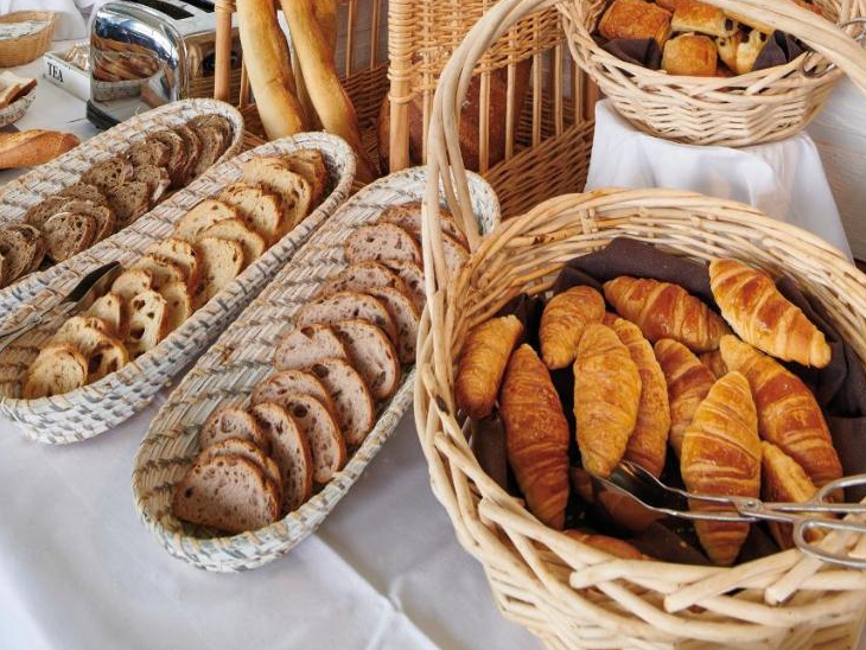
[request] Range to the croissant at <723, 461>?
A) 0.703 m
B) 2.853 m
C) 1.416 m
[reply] A
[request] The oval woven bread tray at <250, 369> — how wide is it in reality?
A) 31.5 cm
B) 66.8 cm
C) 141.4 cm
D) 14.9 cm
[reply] D
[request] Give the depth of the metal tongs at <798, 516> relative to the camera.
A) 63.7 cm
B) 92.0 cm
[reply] A
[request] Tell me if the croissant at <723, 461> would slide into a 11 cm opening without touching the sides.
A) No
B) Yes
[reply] B
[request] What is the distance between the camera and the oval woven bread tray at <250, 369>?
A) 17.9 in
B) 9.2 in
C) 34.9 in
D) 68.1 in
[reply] C
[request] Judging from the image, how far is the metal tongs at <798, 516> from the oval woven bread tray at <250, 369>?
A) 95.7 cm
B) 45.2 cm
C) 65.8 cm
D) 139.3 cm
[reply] B
